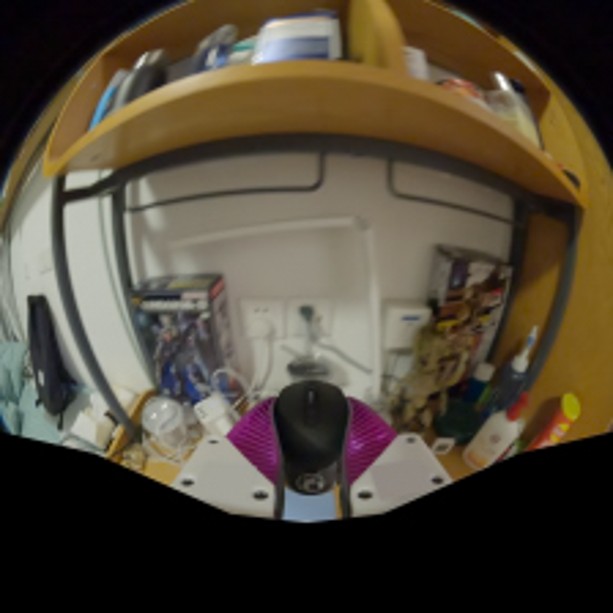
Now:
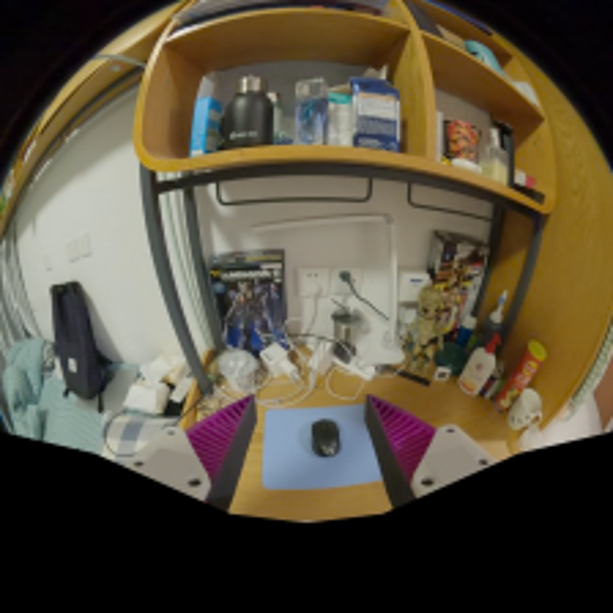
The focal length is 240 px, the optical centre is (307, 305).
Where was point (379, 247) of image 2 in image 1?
[355, 270]
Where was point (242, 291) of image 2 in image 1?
[166, 326]
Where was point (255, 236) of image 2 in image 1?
[188, 255]
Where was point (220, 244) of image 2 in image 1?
[152, 266]
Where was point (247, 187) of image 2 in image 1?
[179, 192]
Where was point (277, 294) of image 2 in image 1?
[207, 333]
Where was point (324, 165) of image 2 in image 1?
[247, 140]
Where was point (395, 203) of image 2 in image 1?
[378, 205]
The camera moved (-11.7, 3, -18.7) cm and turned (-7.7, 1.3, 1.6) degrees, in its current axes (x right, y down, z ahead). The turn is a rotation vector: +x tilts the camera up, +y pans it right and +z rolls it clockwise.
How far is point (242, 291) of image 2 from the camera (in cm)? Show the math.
Same point in image 1: (166, 326)
Lens distortion: too large to triangulate
Estimated depth ≈ 58.6 cm
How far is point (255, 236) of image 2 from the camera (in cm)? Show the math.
Same point in image 1: (188, 255)
Lens distortion: too large to triangulate
Estimated depth ≈ 59.7 cm
